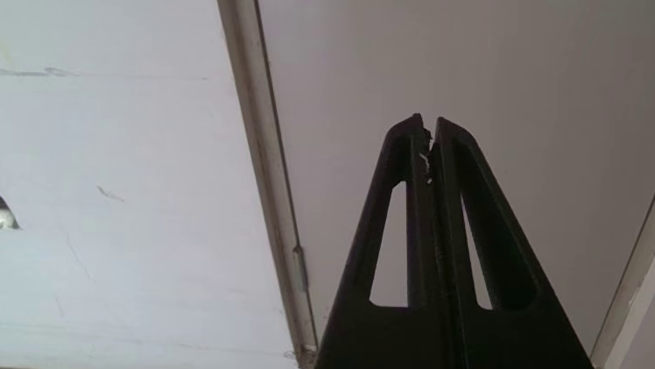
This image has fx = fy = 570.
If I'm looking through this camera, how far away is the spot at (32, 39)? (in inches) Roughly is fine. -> 27in
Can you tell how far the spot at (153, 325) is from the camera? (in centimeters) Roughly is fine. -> 108cm
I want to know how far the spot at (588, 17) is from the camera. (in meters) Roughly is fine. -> 0.58m
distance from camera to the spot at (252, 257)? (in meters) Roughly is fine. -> 0.90m
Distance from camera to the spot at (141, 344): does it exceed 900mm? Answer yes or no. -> yes
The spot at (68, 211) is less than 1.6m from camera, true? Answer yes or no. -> yes
